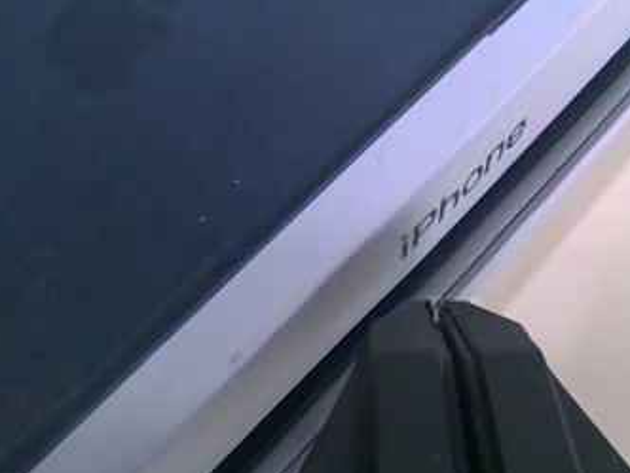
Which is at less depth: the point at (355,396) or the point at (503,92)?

point at (355,396)

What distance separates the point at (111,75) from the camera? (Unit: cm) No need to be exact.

10

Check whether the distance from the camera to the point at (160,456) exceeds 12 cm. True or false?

False

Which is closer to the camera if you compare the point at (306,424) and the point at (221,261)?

point at (221,261)

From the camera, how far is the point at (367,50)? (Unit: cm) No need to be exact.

10

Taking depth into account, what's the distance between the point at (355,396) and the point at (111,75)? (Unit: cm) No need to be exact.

5

